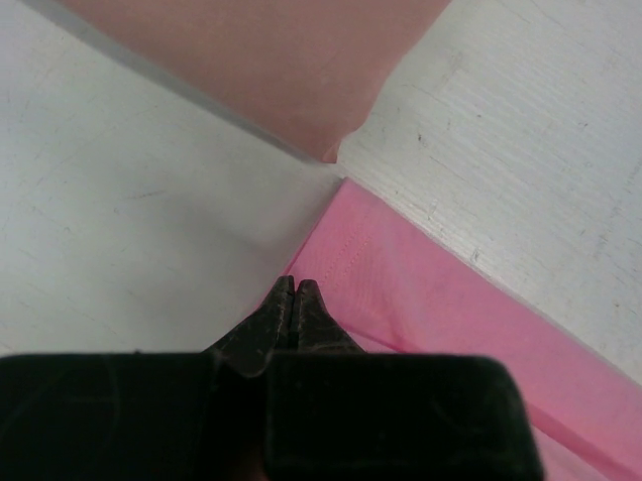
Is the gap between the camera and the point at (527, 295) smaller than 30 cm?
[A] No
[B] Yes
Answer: B
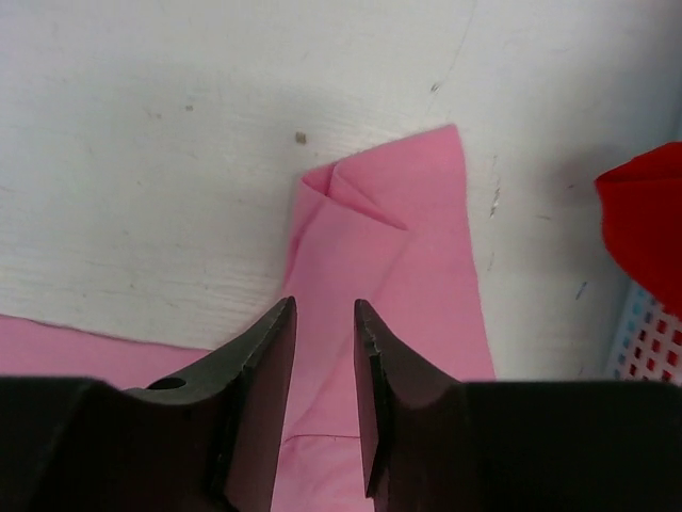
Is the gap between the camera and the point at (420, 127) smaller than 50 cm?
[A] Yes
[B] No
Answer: A
